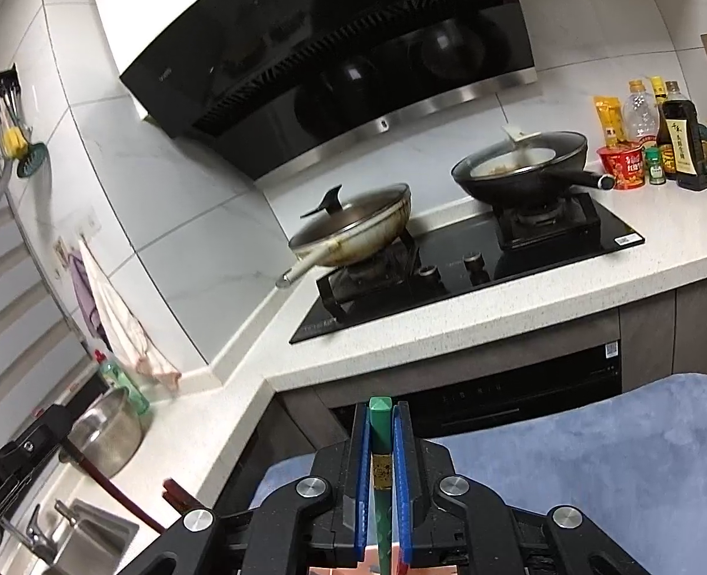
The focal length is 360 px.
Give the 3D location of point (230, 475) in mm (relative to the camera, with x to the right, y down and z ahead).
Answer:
(-220, 319, 547)

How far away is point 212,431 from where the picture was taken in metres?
0.62

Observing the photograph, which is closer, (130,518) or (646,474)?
(646,474)

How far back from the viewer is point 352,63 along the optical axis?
0.78 m

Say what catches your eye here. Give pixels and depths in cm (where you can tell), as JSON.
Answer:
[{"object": "green chopstick", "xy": [382, 514]}, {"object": "blue mat", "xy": [646, 490], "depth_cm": 23.0}]

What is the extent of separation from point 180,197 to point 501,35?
0.88 metres

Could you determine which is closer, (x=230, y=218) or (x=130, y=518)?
(x=130, y=518)

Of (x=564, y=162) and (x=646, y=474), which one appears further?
(x=564, y=162)

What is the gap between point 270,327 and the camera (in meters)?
0.96

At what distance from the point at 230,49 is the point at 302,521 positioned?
33.96 inches

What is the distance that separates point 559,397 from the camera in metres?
0.58

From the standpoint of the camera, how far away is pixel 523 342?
55.3 centimetres

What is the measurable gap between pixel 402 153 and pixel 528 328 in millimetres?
691

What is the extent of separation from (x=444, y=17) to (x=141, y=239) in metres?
0.84

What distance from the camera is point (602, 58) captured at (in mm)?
713

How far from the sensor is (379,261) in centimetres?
89.0

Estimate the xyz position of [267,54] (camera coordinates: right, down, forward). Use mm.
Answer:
(-195, -514, 667)

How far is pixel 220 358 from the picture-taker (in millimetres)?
795
